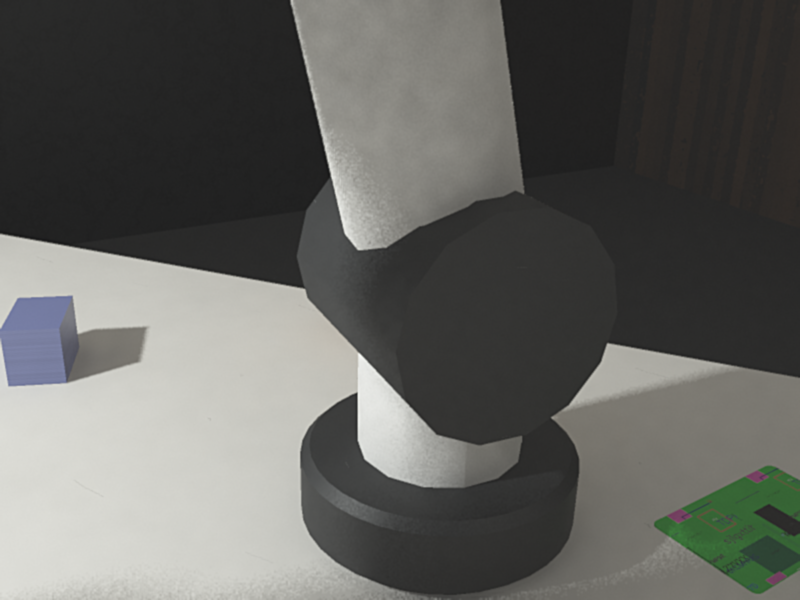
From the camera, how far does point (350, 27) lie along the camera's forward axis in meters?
0.281

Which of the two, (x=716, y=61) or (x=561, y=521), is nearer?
(x=561, y=521)

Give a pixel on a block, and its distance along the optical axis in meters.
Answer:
[40, 341], 0.488 meters

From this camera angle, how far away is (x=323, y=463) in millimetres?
371

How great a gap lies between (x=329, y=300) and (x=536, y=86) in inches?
136.84

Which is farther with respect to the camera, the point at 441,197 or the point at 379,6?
the point at 441,197

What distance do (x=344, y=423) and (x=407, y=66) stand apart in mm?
175

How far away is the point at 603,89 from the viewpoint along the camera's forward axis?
12.663 ft

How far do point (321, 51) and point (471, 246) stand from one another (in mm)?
80

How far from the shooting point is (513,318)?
31.7 centimetres

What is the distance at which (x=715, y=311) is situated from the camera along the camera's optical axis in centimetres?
255.4

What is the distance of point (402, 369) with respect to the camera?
0.998 ft

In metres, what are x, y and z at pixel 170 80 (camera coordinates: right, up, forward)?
(-0.741, 0.709, 2.912)

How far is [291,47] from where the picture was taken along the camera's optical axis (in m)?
3.081

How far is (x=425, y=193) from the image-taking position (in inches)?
11.98

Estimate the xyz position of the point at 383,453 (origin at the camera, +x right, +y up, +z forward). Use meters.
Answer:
(-0.007, -0.062, 0.362)

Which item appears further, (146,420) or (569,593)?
(146,420)

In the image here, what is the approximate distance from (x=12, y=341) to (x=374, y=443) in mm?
234
